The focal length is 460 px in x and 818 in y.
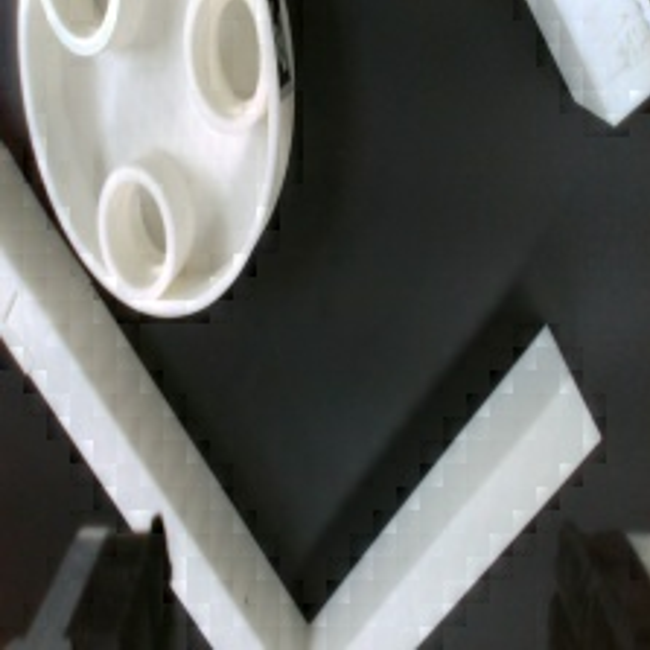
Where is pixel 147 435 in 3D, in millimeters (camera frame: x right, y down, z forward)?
(-83, 29, 217)

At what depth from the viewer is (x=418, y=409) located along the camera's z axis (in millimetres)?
220

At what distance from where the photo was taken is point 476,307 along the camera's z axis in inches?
8.11

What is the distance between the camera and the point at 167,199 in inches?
7.17

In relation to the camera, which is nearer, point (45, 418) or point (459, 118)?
point (459, 118)

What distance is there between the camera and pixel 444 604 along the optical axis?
0.677ft

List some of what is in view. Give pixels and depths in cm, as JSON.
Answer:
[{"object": "round seat", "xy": [161, 144], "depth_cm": 19.5}, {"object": "black table", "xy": [409, 260], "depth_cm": 20.5}]

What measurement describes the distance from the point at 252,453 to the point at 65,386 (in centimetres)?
8.5

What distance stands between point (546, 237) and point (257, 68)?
128 mm

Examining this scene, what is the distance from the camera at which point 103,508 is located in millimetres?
253

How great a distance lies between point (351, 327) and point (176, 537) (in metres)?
0.10

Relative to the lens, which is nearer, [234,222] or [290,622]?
[234,222]

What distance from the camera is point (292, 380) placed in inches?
8.83

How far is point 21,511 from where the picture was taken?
0.26 metres

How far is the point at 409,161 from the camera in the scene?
0.643ft

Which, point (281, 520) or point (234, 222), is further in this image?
point (281, 520)

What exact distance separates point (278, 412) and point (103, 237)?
3.54 inches

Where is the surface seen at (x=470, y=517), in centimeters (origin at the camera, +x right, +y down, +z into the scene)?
(6.2, 4.6, 19.6)
